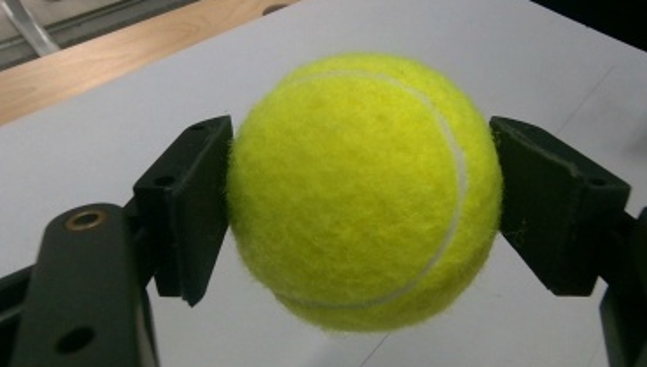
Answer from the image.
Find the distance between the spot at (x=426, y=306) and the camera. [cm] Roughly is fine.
around 9cm
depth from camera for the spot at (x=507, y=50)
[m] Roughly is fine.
around 0.40m
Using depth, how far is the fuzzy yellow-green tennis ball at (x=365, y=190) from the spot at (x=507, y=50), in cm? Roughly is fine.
around 40cm
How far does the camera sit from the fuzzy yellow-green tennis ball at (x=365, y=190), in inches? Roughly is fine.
around 3in
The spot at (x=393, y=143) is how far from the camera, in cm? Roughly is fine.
around 8cm
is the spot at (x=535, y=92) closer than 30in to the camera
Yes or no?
yes
